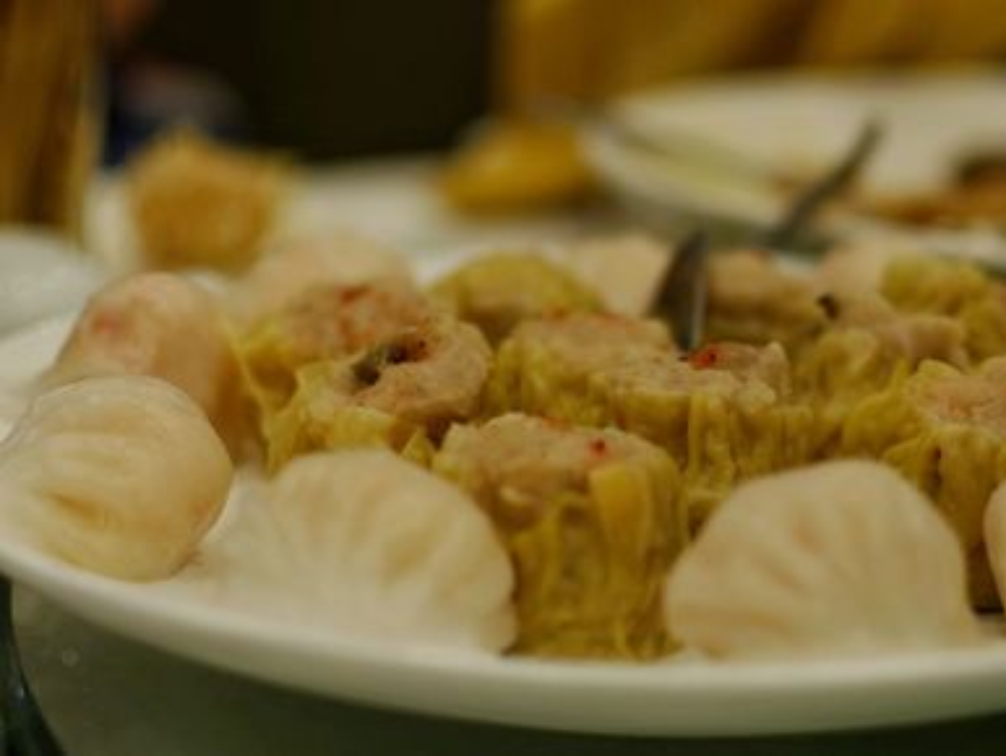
I want the depth gap: how far behind the steamed dumpling located at 822,569 is the metal utensil handle located at 822,191?
A. 44.4 inches
B. 24.5 inches
C. 80.7 inches
D. 13.5 inches
D
How far would I have to move to get from the steamed dumpling located at 822,569 to the metal utensil handle located at 822,191 in a straight line?
A. 22.3 inches
B. 13.9 inches
B
What's the extra depth of point 749,105 beyond the yellow dumpling wrapper located at 577,530?
A. 13.2 inches
B. 23.3 inches
B
Find which of point 324,486 and point 155,321 lies farther from the camera.
A. point 155,321
B. point 324,486
A
i need the depth for point 467,381
A. 5.1 inches
B. 40.5 inches
C. 20.3 inches
D. 10.2 inches
C
What's the length of the vector from point 324,486 to the yellow dumpling wrapper located at 577,530?
A. 1.2 inches
B. 1.8 inches
C. 0.8 inches
B
